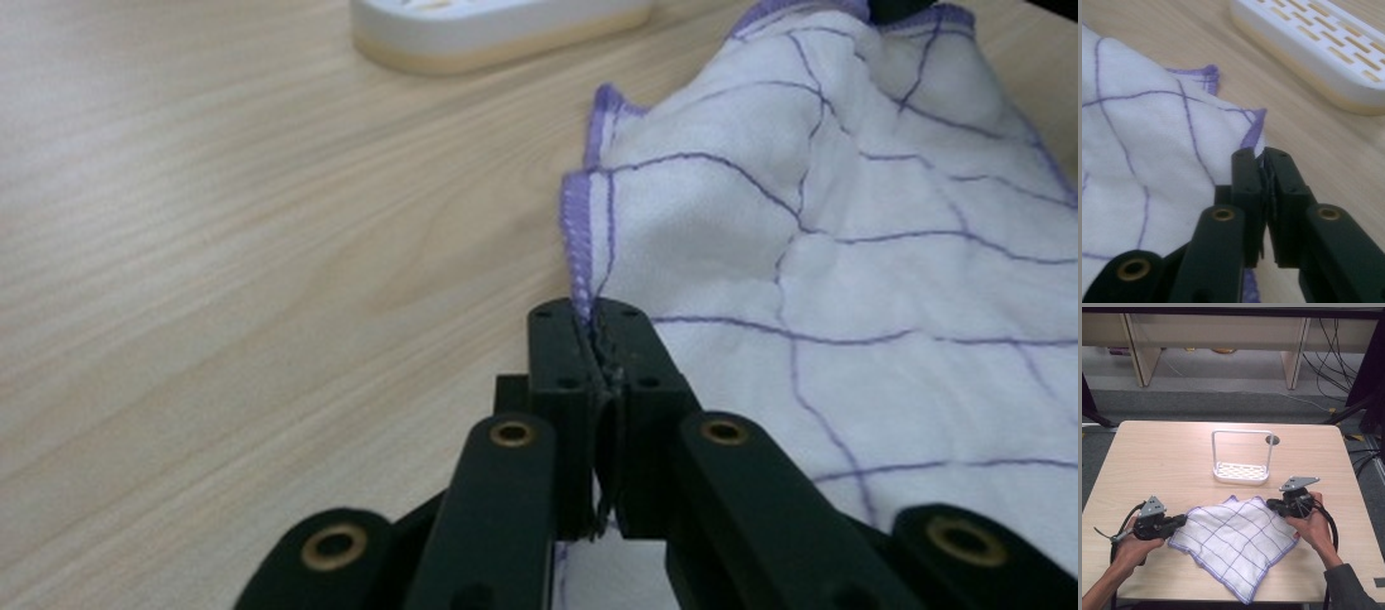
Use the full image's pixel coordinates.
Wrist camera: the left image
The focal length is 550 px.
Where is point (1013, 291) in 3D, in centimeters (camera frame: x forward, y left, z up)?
(18.9, -16.3, 0.5)

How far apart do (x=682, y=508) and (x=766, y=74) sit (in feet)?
0.552

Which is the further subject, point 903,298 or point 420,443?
point 903,298

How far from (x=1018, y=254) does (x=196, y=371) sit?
0.889ft

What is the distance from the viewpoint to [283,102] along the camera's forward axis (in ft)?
0.688

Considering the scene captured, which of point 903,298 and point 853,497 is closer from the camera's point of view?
point 853,497

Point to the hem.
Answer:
[579, 229]

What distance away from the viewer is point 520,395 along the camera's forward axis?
89 mm

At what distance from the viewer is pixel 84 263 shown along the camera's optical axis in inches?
6.02

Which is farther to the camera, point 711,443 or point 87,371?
point 87,371

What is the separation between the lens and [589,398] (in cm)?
7.8

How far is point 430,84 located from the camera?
0.231 meters

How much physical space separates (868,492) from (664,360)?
7.5cm

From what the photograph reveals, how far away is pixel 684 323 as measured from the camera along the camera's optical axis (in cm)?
15.8

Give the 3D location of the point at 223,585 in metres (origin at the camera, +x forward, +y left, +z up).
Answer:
(0.111, 0.064, -0.057)

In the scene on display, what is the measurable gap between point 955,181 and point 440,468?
0.228 metres

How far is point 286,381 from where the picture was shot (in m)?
0.140

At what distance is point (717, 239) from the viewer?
0.550ft
